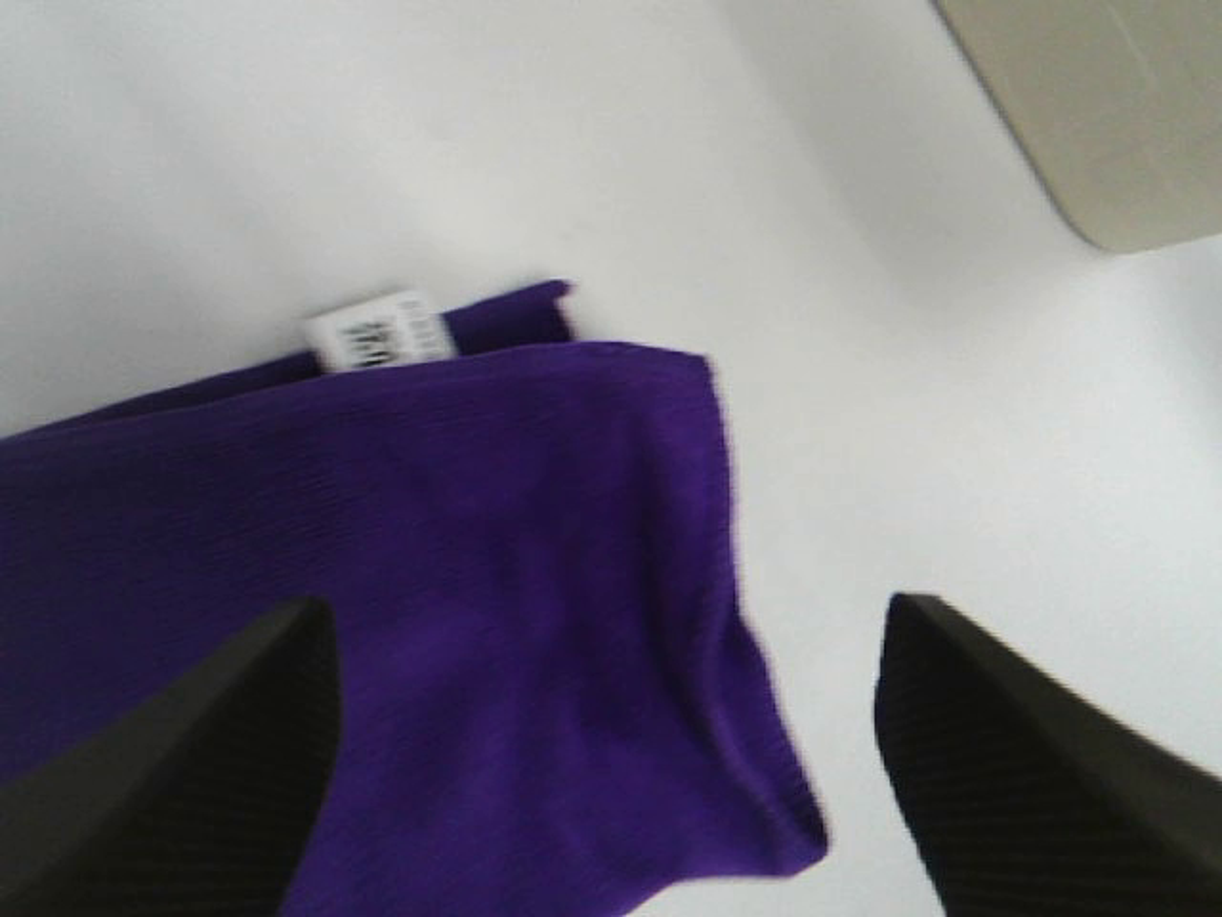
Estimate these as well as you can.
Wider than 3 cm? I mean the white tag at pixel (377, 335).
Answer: no
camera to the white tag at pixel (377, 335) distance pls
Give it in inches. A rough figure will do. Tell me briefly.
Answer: The white tag at pixel (377, 335) is at a depth of 8 in.
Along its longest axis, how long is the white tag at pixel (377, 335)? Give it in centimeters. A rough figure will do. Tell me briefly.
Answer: Lengthwise, the white tag at pixel (377, 335) comes in at around 3 cm.
